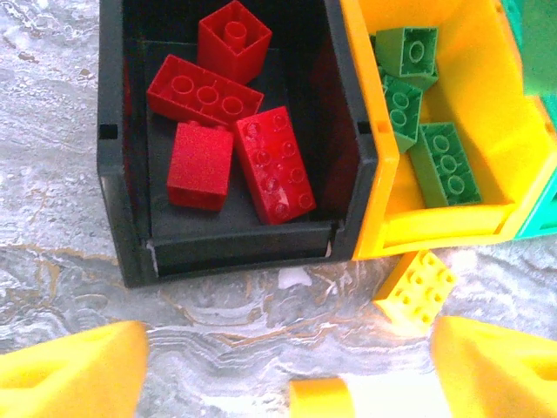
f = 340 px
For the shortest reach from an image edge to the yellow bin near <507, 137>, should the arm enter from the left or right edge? right
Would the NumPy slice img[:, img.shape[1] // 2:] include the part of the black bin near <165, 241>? no
